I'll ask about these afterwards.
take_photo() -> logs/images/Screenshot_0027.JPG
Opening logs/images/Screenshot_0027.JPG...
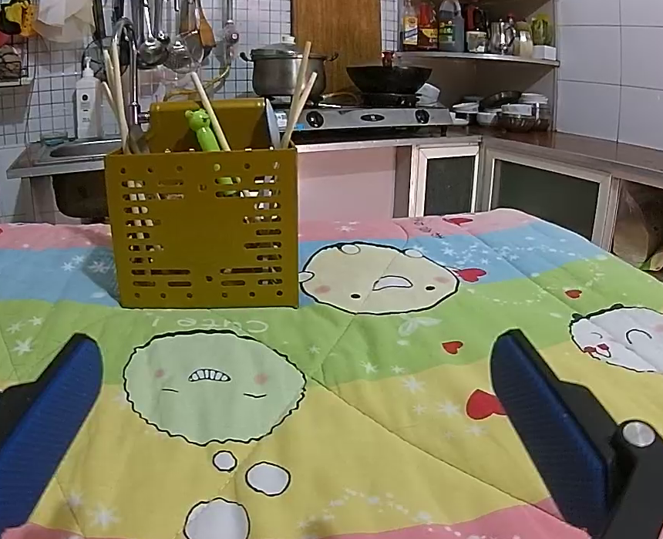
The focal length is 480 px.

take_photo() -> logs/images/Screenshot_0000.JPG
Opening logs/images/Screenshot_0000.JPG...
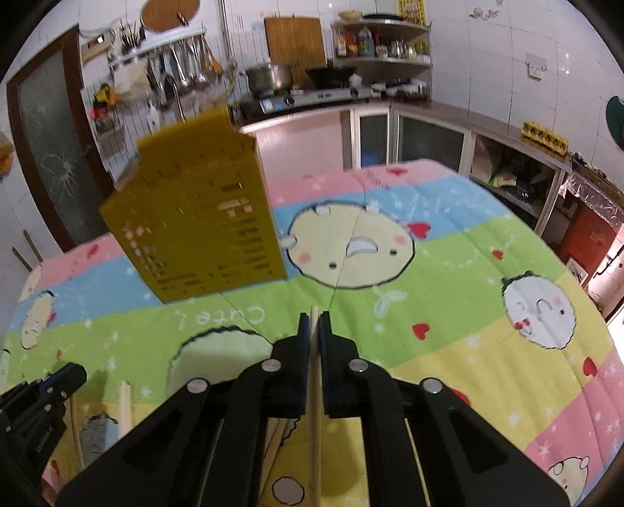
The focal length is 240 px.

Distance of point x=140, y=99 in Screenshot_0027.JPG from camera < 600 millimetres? no
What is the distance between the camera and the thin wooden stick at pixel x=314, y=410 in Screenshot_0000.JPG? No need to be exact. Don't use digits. ninety-eight millimetres
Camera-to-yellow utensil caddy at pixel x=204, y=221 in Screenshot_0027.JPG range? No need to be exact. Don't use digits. three hundred fifty-six millimetres
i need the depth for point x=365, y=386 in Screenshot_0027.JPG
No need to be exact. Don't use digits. two hundred eighty-three millimetres
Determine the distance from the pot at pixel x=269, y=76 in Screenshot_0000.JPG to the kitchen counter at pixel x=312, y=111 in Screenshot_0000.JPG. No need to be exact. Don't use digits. three hundred six millimetres
